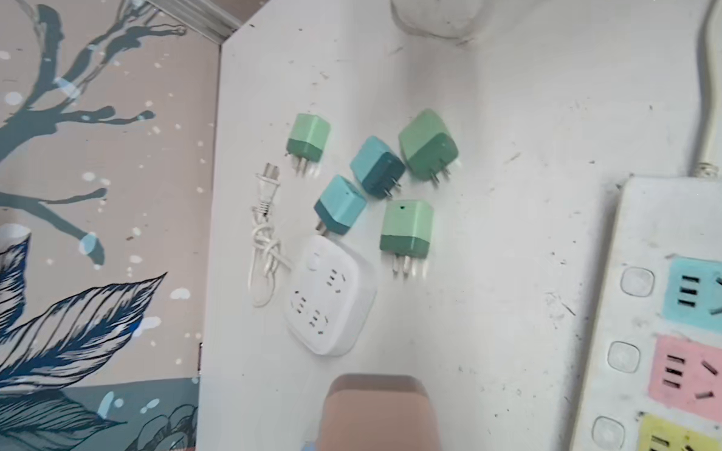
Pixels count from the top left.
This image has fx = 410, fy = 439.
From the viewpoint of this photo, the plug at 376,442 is 74 millimeters away.
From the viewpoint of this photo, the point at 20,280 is 495 millimeters away.
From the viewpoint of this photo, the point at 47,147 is 548 millimeters away.
